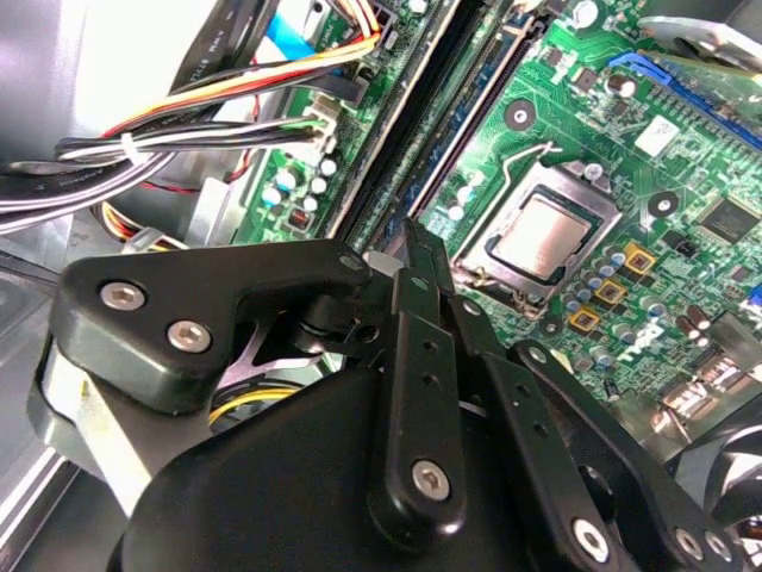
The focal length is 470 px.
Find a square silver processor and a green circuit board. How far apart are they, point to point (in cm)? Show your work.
Square silver processor: at (528, 237), depth ~ 20.4 cm
Green circuit board: at (692, 160), depth ~ 18.9 cm
Difference across the image ~ 6.9 cm
Depth difference = 20.4 - 18.9 = 1.5 cm
Straight-line distance = sqrt(difference across the image**2 + depth difference**2) = sqrt(6.9**2 + 1.5**2) = 7.1 cm
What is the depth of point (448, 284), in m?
0.14
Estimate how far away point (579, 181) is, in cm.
19.1
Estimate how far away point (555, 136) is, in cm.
18.6
